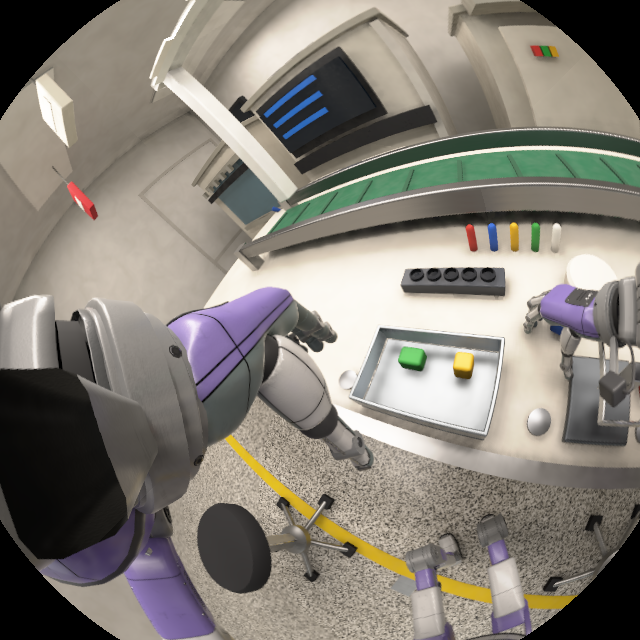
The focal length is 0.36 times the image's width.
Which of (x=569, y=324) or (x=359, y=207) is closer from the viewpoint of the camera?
(x=569, y=324)

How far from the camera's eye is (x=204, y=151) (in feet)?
9.77

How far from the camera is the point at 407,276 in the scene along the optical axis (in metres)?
0.46

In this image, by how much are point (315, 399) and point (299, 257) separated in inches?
32.67

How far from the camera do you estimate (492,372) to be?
273mm

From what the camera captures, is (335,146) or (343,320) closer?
(343,320)

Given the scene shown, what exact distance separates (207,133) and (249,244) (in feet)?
13.76

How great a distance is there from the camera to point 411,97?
82.0cm

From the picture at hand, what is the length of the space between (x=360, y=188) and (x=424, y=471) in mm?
1271

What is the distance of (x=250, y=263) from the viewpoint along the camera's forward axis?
1.03 meters

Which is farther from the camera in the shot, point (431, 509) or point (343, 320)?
point (431, 509)

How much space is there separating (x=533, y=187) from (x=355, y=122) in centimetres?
135.6

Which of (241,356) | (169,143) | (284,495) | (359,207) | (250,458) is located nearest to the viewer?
(241,356)

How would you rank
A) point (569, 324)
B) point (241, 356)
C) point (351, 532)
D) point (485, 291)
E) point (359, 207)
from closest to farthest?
point (241, 356) < point (569, 324) < point (485, 291) < point (359, 207) < point (351, 532)

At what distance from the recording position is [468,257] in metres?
0.41

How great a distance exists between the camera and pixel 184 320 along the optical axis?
68mm

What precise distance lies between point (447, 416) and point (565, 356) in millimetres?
196

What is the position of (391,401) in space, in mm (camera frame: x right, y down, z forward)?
(120, 137, 353)

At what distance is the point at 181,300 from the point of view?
3.16 m

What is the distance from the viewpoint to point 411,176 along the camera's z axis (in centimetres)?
59.9

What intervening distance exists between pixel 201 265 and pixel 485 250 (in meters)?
3.84

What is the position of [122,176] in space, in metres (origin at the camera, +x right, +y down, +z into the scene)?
(-3.084, -2.241, 2.071)

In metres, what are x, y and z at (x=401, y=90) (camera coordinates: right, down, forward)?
(0.492, -1.384, 0.803)
